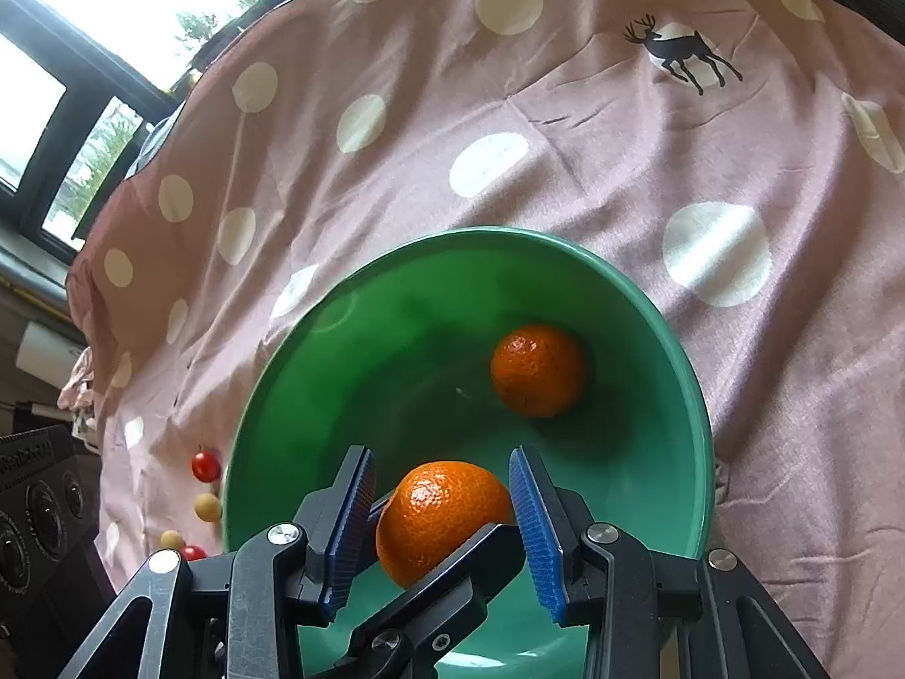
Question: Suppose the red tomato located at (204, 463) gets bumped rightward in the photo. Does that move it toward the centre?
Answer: Yes.

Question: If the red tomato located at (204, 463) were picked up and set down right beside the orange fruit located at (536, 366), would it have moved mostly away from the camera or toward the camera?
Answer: Toward the camera.

